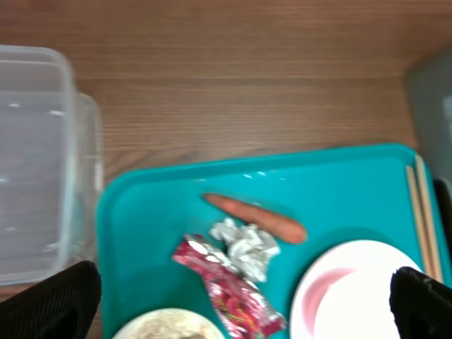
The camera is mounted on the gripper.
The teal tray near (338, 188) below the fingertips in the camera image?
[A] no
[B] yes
[A]
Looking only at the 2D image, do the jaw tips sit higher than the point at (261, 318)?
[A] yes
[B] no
[A]
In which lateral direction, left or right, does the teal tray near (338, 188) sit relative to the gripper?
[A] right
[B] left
[A]
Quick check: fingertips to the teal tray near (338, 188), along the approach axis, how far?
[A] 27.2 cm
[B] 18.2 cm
[A]
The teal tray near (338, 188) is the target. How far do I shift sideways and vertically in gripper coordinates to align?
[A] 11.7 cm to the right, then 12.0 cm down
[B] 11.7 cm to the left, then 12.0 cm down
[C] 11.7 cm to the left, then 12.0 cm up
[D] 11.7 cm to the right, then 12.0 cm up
[A]
